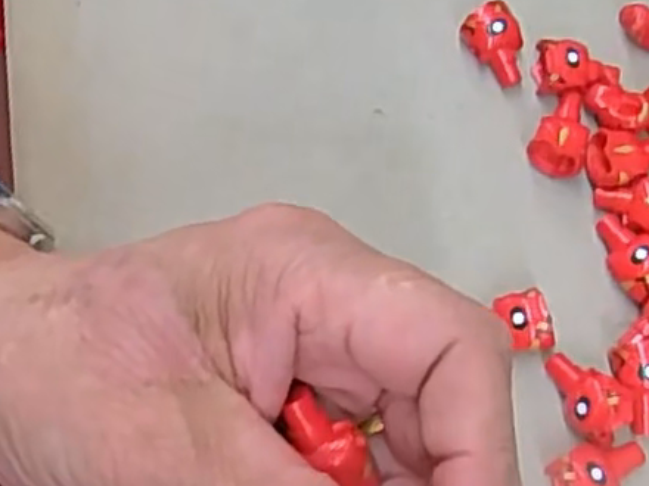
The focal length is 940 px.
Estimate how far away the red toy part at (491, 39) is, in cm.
29.2
